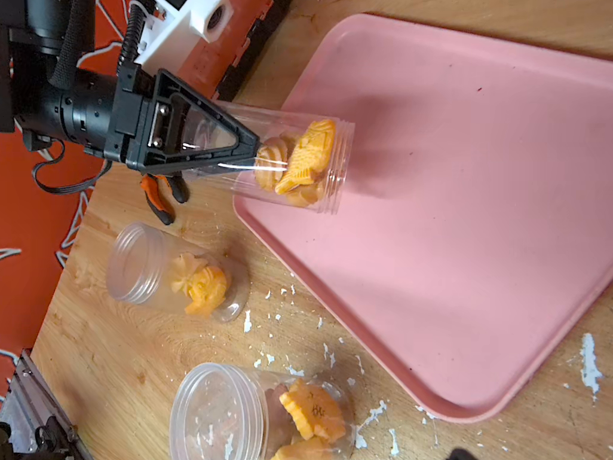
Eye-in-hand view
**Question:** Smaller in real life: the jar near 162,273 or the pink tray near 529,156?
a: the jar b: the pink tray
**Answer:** a: the jar

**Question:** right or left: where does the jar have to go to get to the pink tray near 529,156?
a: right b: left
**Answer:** a: right

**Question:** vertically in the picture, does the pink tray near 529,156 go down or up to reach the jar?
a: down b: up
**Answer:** a: down

